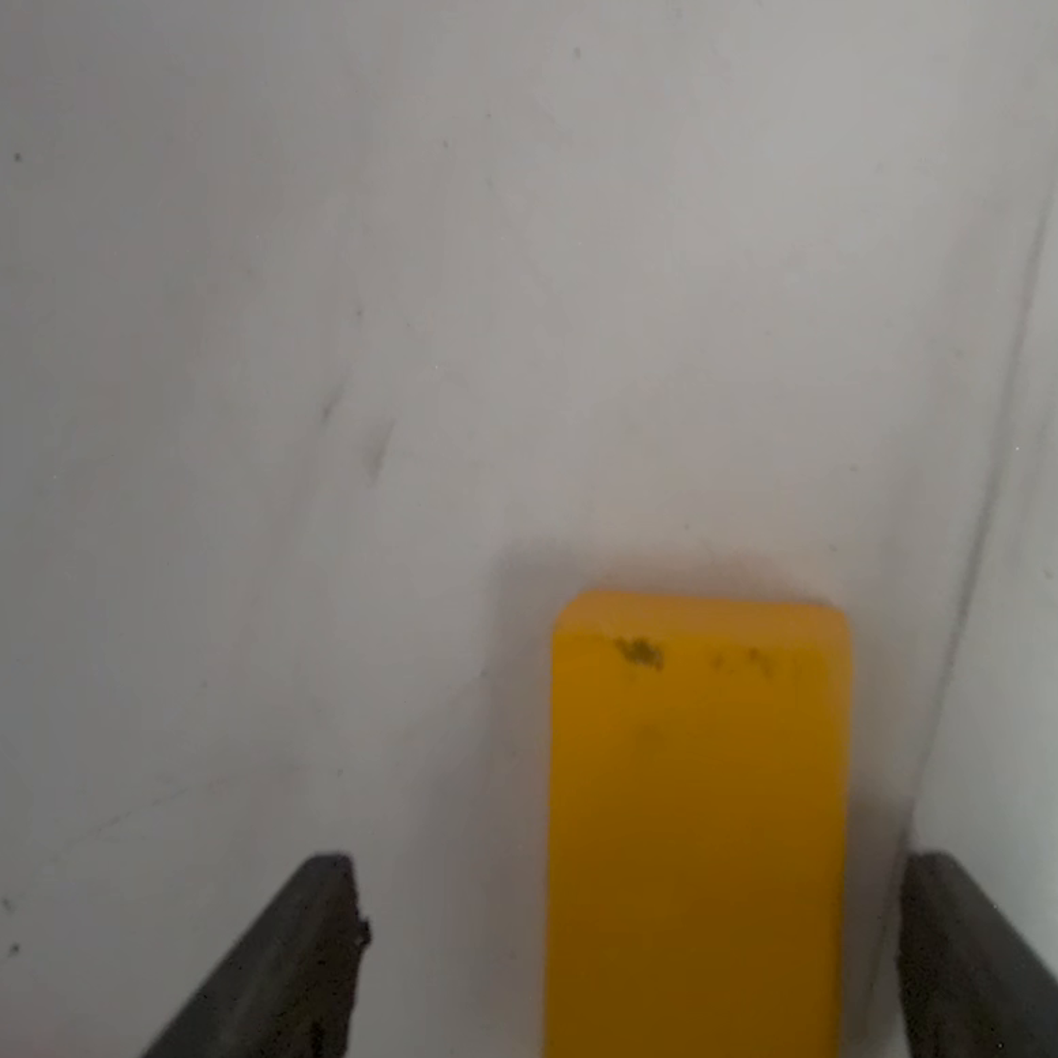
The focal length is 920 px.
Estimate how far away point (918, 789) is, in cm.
9.6
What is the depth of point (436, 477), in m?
0.103
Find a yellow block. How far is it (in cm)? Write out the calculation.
Pixel: (701, 695)
Opposite edges: (548, 910), (839, 917)
Apparent span = √((839 - 548)² + (917 - 910)²) = 291 px
Real span ≈ 2.7 cm
Distance from the camera = focal length · real span / apparent span = 920 · 2.7 / 291 = 8.5 cm
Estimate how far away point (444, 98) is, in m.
0.101
